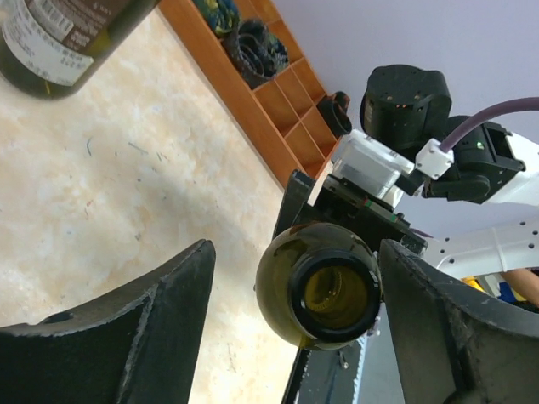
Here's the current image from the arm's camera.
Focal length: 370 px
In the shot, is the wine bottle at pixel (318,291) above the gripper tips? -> No.
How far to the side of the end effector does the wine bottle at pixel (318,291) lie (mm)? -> Right by 9 millimetres.
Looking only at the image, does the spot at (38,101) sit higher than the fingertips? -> Yes.
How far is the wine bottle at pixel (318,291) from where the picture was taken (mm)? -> Around 143 millimetres.
